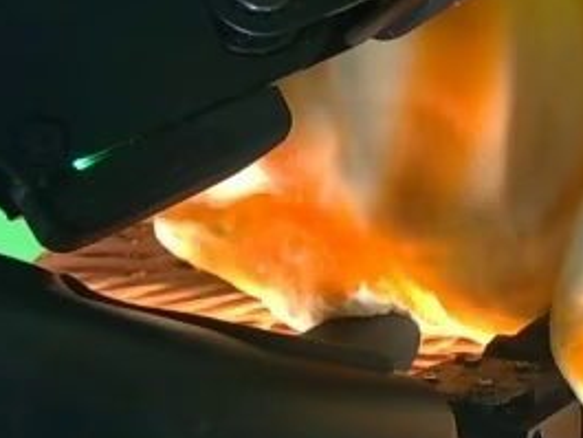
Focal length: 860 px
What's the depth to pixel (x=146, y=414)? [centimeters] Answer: 6.4 centimeters
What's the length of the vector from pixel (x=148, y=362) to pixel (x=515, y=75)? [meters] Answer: 0.065 meters
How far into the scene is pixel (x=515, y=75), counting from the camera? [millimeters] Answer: 108 millimeters
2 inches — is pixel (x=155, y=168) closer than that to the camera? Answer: No
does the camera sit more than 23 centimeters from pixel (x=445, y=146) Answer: No
